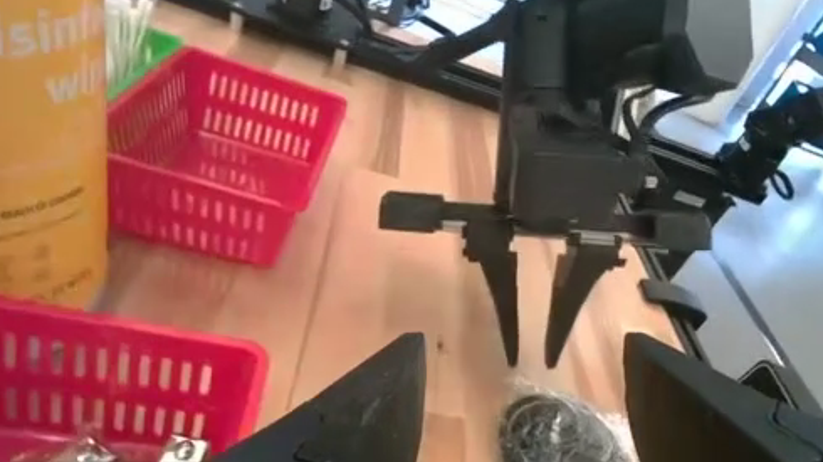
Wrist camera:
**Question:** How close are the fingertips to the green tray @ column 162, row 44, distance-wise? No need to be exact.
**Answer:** The straight-line distance between the gripper tips and the green tray @ column 162, row 44 is 38 centimetres.

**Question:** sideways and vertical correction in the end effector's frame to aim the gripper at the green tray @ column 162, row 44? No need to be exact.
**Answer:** In the gripper frame, pointing the fingers straight at the green tray @ column 162, row 44 calls for a shift of 23 centimetres to the left and 7 centimetres up.

